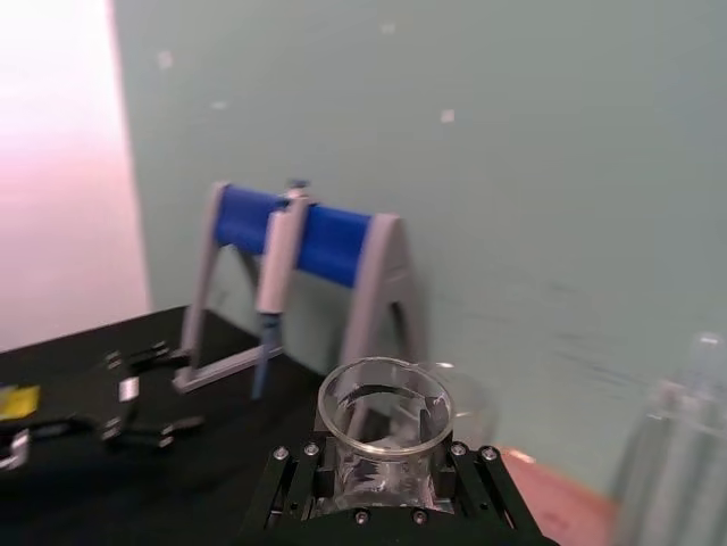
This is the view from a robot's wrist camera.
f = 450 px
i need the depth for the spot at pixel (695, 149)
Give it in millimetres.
roughly 300 millimetres
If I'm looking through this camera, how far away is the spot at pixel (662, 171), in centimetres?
roughly 31.6 centimetres
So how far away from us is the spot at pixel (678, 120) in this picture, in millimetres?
roughly 304 millimetres
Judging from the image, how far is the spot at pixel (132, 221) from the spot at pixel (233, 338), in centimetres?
roughly 48.4 centimetres
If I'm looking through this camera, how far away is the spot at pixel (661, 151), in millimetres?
roughly 314 millimetres
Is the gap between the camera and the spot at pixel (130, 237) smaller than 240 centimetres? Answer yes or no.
yes
